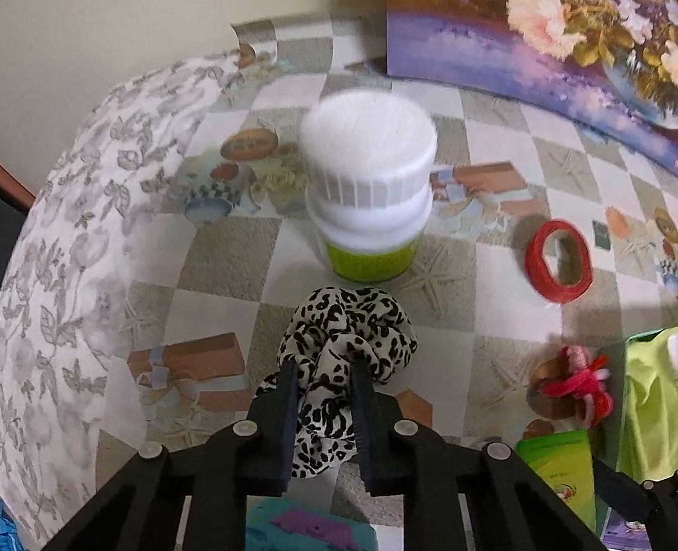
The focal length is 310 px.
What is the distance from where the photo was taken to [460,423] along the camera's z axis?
0.494ft

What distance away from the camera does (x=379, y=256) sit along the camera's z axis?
135mm

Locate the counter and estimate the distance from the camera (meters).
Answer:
(242, 268), 0.197 meters

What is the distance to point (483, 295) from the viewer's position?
0.176m

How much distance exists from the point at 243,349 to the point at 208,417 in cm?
5.0

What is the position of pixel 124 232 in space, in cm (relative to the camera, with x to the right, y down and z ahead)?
(-19.0, -4.1, 22.3)

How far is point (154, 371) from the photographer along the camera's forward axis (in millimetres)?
176

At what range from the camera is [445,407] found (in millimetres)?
155

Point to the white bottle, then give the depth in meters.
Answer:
(370,188), 0.095 meters

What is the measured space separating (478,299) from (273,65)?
1.056 ft

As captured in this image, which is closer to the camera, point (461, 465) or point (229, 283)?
point (461, 465)

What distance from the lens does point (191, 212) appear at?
0.721 feet

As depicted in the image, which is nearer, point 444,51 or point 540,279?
point 540,279

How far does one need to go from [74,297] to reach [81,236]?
69 mm

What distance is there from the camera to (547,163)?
208 mm

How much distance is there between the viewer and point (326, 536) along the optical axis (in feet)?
0.323

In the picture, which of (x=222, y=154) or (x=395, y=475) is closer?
(x=395, y=475)

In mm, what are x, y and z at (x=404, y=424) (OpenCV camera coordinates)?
(19, 42, 79)

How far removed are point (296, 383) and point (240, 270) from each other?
0.367 ft

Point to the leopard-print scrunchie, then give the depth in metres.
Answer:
[347, 338], 0.121 metres
